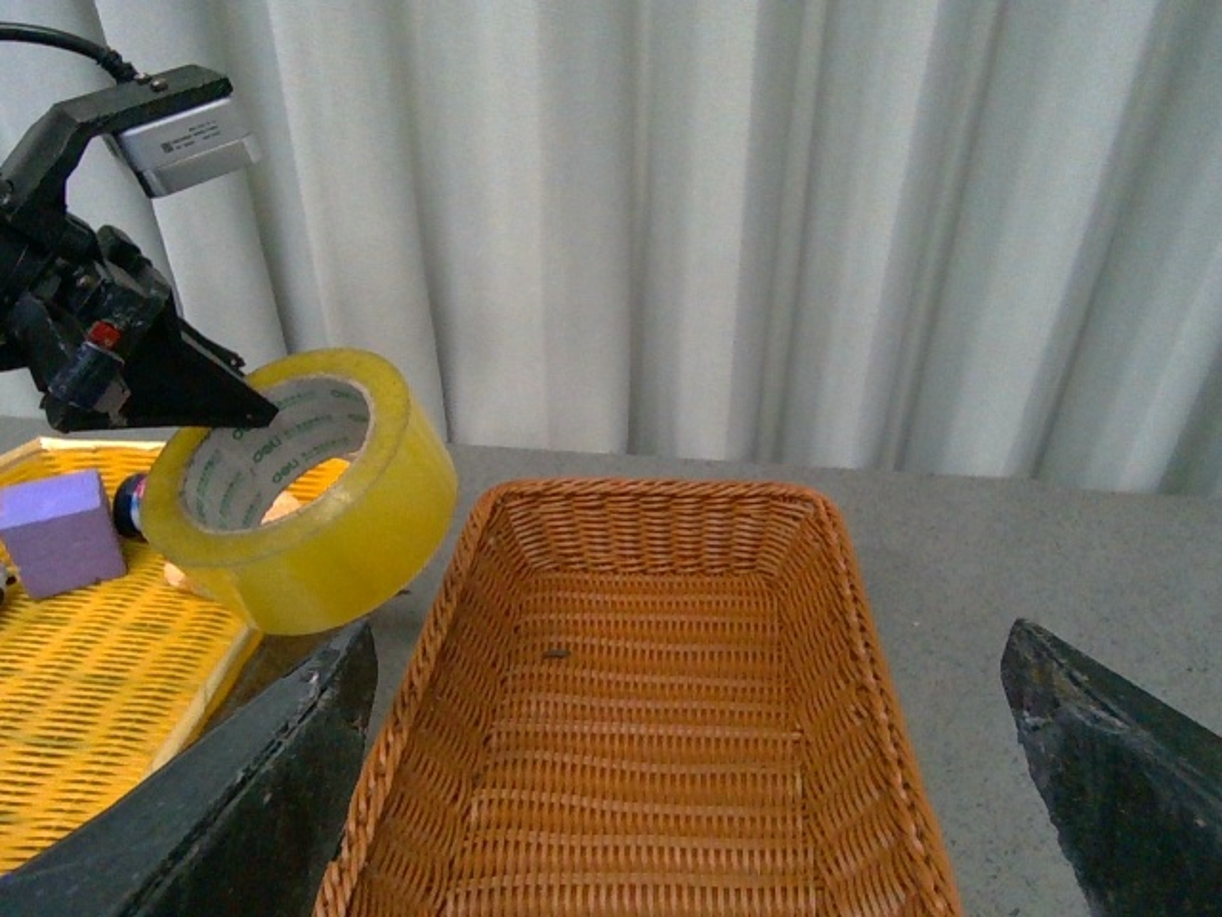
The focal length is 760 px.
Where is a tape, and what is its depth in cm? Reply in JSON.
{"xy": [308, 572], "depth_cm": 27.6}
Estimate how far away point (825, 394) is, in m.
0.67
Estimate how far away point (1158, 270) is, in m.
0.58
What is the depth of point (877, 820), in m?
0.33
